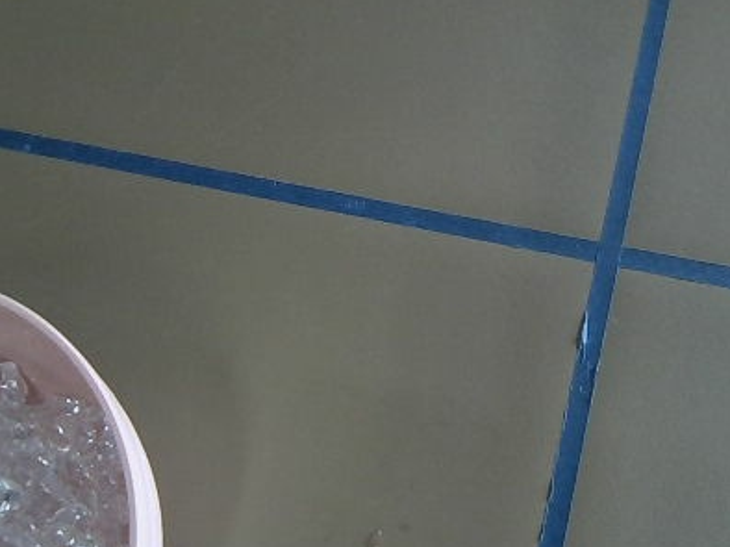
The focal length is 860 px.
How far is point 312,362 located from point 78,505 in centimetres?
11.2

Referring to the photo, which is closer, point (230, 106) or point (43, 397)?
point (43, 397)

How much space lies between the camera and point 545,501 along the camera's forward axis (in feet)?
1.161

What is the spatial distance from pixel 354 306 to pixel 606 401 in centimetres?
12.1

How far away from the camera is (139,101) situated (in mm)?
447

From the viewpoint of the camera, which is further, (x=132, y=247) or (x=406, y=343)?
(x=132, y=247)

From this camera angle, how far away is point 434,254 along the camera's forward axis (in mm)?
398

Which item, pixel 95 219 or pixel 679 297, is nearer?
pixel 679 297

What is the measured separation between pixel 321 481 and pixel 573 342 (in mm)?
127

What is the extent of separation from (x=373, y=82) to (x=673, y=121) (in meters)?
0.147

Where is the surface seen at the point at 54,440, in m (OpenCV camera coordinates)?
(-0.125, 0.068, 0.356)

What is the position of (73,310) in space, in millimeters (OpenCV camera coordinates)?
(-136, 18, 416)

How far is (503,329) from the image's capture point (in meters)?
0.381

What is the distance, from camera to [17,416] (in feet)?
1.191

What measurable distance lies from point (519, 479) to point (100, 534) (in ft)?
0.562

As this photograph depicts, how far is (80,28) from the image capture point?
0.467 metres

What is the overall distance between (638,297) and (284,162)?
180 millimetres

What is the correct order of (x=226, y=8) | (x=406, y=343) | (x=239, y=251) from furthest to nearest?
(x=226, y=8) → (x=239, y=251) → (x=406, y=343)

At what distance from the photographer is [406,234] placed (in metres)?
0.403

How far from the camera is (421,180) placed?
1.347ft

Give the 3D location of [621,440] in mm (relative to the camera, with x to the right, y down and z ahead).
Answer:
(110, 72, 357)

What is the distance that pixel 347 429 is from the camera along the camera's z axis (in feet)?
1.237

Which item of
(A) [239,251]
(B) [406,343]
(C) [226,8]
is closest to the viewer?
(B) [406,343]
